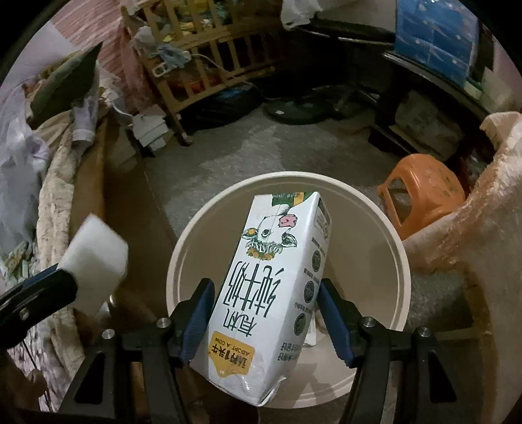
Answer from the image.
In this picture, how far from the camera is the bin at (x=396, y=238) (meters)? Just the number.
0.185
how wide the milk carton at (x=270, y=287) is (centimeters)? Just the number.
4.9
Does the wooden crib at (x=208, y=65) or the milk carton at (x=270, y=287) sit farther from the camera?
wooden crib
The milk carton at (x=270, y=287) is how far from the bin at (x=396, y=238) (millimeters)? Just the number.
173
